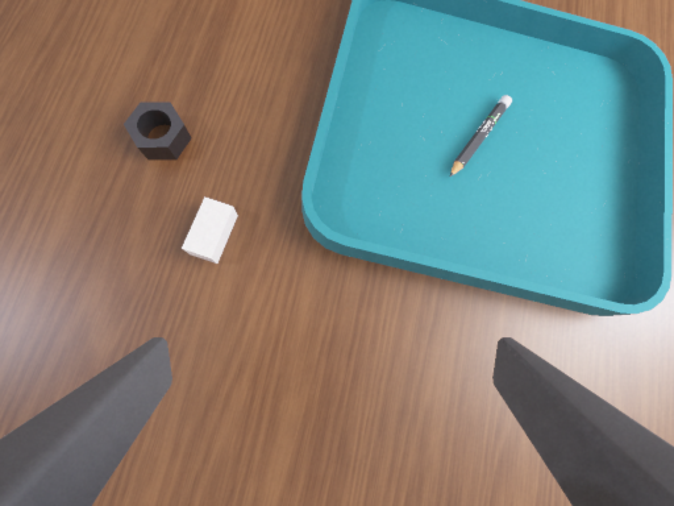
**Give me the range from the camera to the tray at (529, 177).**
~32.0 centimetres.

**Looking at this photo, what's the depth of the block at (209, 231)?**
~26.7 centimetres.

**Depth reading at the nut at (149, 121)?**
~29.3 centimetres.

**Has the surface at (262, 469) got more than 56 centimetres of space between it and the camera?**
No.

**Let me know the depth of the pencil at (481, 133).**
~31.5 centimetres.

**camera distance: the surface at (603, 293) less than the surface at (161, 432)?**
No.

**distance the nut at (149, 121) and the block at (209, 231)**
~10.9 centimetres.

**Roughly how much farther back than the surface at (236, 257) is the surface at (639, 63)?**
~6.2 centimetres.

